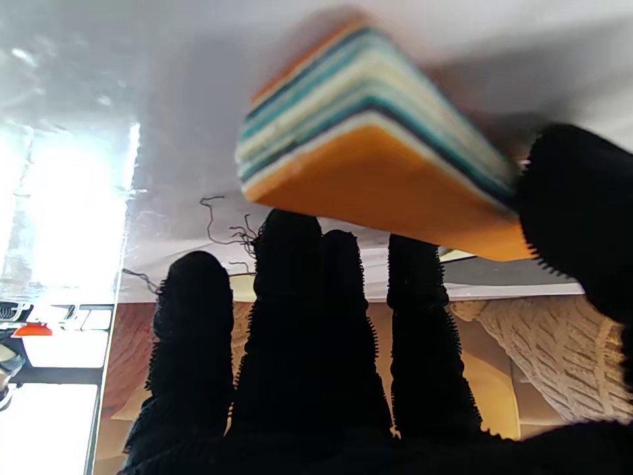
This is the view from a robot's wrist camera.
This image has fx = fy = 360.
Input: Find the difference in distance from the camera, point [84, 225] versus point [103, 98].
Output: About 7.2 centimeters.
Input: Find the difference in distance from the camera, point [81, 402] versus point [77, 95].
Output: About 302.6 centimeters.
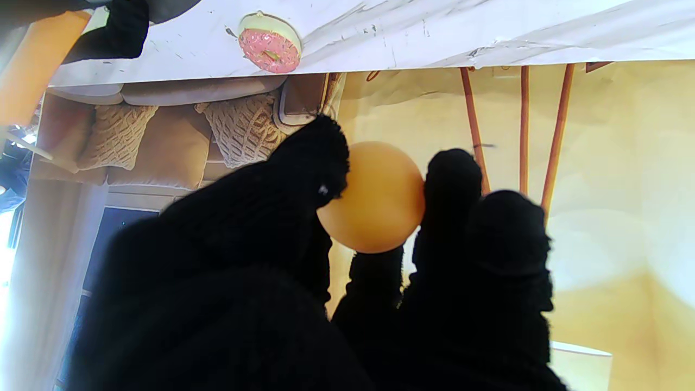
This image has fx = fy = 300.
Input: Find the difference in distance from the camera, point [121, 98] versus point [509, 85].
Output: About 29.2 centimeters.
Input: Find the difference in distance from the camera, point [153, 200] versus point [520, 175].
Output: About 23.6 centimeters.
